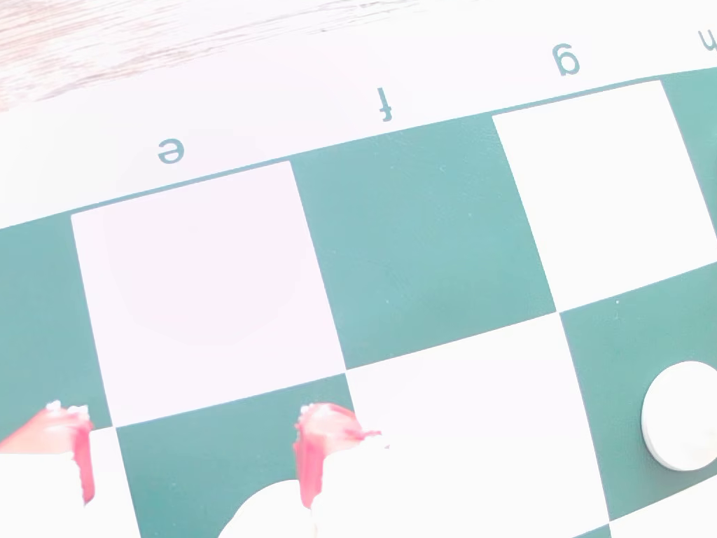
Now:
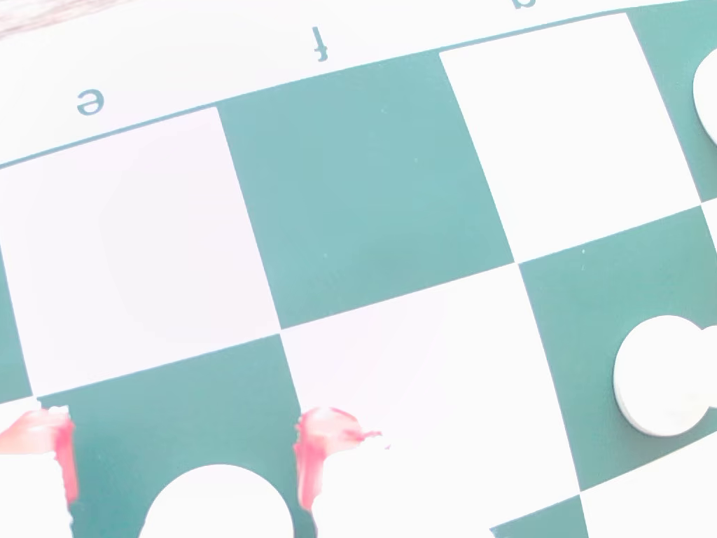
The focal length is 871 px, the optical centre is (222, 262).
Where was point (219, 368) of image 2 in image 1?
[288, 403]
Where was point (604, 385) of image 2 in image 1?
[633, 424]
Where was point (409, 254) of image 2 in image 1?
[463, 302]
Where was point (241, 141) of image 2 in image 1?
[311, 194]
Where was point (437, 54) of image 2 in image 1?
[490, 117]
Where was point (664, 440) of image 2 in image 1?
[686, 474]
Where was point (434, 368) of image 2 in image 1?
[482, 406]
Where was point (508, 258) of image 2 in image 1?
[551, 308]
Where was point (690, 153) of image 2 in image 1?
[713, 211]
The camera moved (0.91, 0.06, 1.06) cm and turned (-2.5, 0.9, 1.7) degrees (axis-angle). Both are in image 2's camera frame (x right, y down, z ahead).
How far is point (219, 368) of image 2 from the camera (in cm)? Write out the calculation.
Match in image 1: (288, 403)
Lens distortion: small
With the camera's turn undone = (288, 403) rotated by (2.5, -0.9, -1.7) degrees = (277, 362)
Parallax in x = 277 - 219 = 58 px
Pixels from centre = 277 - 222 = 55 px
Depth = (focal length * move right - pixels from centre * move ahead) / parallax = (871 * 0.91 - 55 * 1.06) / 58 = (792.61 - 58.3) / 58 = 734.31 / 58 = 12.7 cm
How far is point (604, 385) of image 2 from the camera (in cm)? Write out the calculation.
Match in image 1: (633, 424)
Lens distortion: too large to triangulate
Depth by eye ~ 12.0 cm
